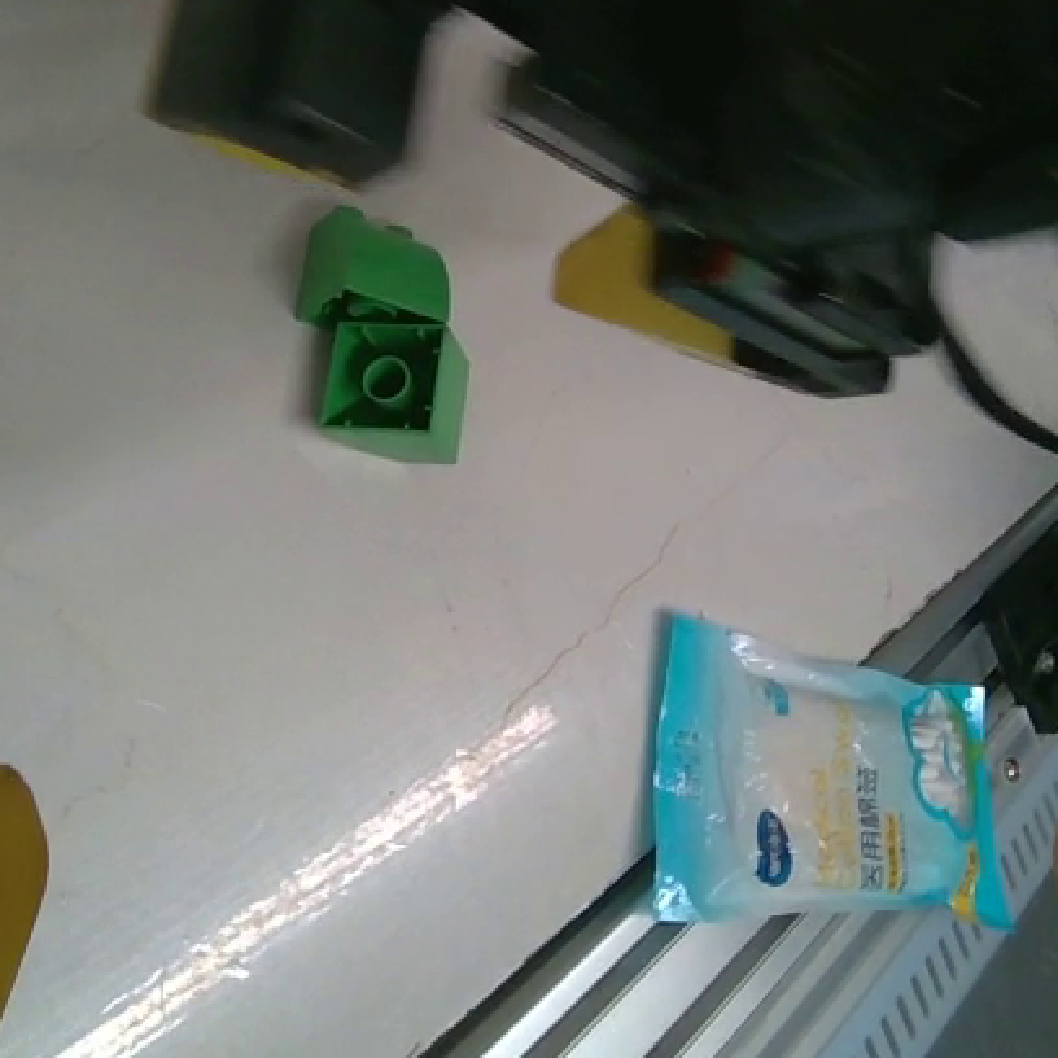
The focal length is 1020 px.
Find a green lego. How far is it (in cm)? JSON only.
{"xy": [392, 398], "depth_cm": 27.5}
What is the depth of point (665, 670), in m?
0.339
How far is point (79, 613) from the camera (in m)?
0.237
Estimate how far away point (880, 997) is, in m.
0.373
